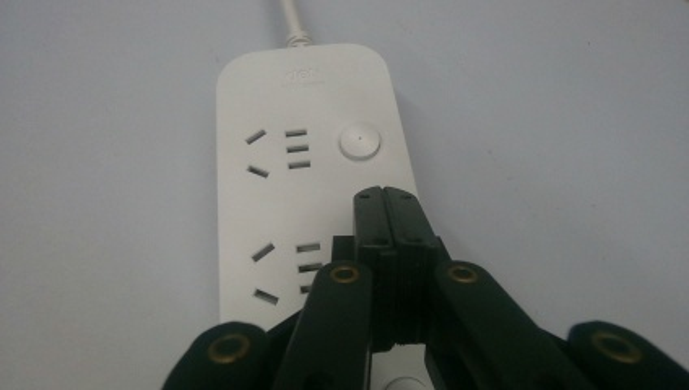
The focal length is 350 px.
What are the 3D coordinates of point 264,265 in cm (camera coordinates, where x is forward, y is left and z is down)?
(10.8, 2.4, 2.2)

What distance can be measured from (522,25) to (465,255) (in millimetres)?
133

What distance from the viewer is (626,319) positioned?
135 mm

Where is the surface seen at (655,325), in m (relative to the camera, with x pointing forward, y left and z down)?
(0.134, -0.119, 0.050)

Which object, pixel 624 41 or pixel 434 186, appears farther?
pixel 624 41

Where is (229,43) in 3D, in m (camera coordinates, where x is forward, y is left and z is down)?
(0.179, 0.058, -0.077)

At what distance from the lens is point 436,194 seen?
15.1 cm

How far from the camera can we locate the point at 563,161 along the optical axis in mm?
159

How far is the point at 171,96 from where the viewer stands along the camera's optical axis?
0.545 feet

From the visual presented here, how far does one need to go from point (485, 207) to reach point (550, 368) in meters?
0.11

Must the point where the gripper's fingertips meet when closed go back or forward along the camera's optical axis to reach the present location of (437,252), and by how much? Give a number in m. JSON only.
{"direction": "back", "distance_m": 0.041}

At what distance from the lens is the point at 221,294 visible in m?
0.10

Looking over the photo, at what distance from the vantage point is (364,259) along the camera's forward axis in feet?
0.24

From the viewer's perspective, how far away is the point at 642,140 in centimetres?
16.4

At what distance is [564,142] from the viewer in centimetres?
16.2

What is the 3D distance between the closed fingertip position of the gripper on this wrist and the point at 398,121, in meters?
0.04

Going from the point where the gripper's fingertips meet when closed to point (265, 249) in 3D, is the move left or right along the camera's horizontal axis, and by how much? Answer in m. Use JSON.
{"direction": "left", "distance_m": 0.033}

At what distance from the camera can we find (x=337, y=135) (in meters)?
0.12

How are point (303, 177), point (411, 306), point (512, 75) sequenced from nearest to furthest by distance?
point (411, 306) → point (303, 177) → point (512, 75)

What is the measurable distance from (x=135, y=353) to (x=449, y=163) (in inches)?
5.68

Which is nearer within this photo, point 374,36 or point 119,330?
point 119,330

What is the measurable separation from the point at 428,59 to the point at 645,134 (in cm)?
10.8

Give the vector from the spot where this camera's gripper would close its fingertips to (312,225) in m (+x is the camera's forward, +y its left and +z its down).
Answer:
(0.000, 0.019, 0.003)

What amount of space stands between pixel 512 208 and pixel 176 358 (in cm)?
14.4

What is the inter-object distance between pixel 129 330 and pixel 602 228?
0.19 m

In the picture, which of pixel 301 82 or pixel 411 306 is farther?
pixel 301 82

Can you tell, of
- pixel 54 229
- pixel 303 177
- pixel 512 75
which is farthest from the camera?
pixel 512 75
